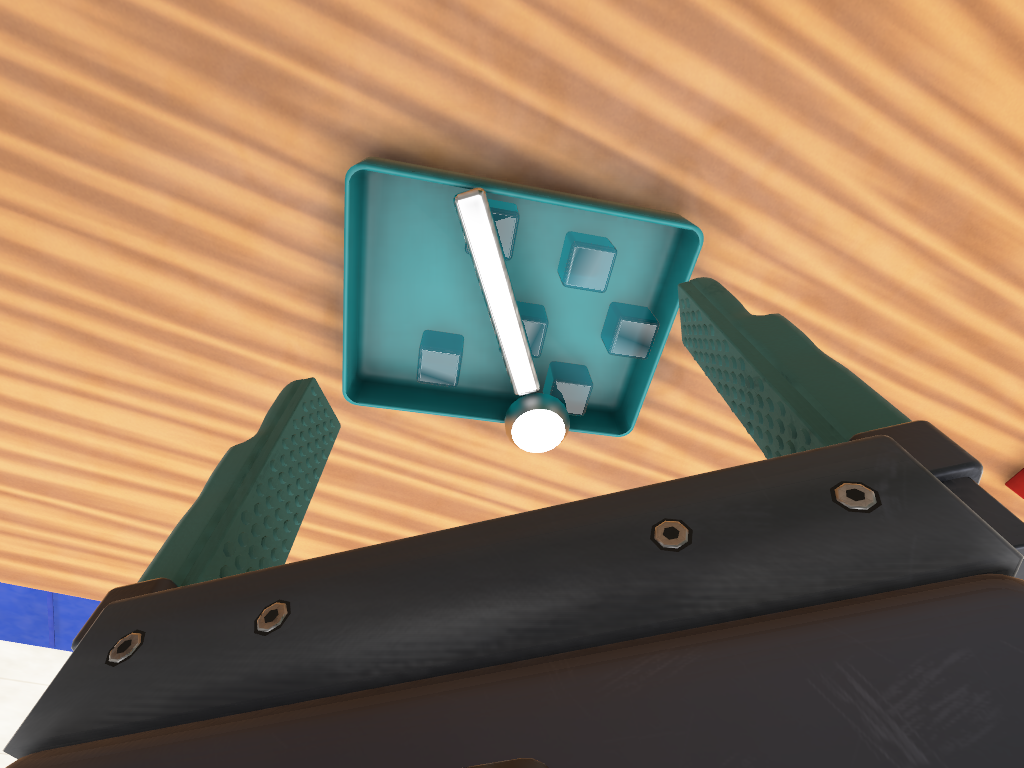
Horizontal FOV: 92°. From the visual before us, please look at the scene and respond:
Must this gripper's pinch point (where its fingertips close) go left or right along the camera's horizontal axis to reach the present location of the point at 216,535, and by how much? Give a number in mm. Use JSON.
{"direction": "left", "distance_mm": 55}

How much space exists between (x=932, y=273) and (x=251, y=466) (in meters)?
0.422

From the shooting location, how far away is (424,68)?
26.4 cm

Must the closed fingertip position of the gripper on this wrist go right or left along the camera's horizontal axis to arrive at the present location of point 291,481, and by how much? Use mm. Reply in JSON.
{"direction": "left", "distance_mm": 52}

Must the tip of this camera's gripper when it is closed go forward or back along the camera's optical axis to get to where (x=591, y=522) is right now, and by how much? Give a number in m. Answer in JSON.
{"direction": "back", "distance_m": 0.090}

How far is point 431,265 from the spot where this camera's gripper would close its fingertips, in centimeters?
18.2

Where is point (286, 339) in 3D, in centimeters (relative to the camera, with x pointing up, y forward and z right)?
(3.0, 34.0, -15.4)

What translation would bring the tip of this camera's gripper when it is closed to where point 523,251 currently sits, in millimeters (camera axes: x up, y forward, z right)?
(76, 161, 12)

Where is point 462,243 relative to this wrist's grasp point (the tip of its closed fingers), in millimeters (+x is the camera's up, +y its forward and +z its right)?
(80, 157, -26)

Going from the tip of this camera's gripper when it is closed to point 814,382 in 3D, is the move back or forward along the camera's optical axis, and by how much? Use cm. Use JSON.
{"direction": "back", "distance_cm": 6.1}

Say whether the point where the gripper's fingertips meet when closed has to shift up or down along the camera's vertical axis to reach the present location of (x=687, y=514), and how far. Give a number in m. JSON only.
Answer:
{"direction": "down", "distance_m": 0.023}

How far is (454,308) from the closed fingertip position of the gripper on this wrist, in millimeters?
187

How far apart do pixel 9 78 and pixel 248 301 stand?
15.2 cm

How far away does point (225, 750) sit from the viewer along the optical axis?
0.162 feet

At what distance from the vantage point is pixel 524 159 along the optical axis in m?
0.289

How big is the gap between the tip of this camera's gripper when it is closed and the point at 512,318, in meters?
0.144

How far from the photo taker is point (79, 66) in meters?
0.256

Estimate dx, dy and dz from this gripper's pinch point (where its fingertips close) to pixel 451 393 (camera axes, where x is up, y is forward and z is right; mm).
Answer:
(-14, 205, -39)

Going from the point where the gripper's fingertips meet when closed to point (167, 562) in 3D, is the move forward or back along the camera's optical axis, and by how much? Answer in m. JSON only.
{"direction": "back", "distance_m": 0.057}

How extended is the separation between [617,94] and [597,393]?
19.3 centimetres
